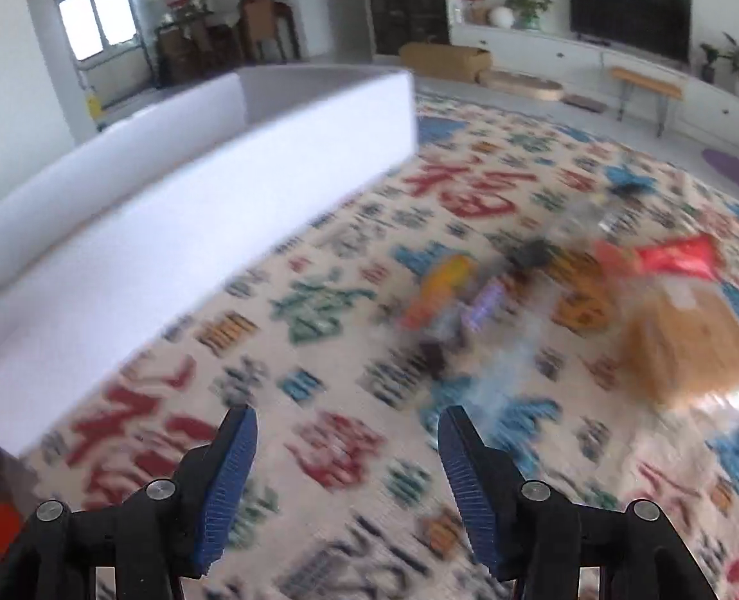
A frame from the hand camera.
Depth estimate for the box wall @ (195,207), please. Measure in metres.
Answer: Around 0.241 metres.
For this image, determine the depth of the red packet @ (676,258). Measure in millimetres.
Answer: Close to 232 millimetres.
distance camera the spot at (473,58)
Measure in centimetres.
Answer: Roughly 223.0 centimetres from the viewpoint.
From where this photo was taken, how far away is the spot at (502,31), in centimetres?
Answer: Estimated at 219.0 centimetres.
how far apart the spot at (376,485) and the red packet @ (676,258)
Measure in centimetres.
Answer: They're about 26.4 centimetres apart.
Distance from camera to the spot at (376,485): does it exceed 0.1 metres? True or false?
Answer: True
